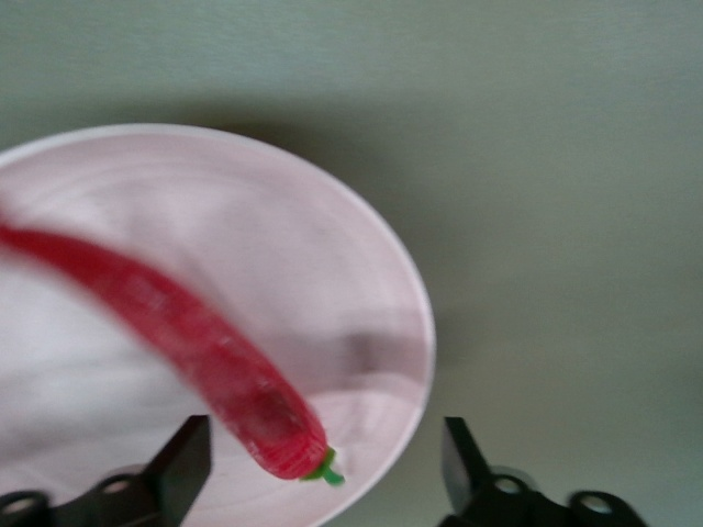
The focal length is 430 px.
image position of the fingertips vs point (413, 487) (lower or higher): higher
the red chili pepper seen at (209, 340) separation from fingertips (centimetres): 6
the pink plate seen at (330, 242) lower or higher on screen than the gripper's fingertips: higher
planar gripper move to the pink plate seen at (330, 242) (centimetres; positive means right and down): 0, -7
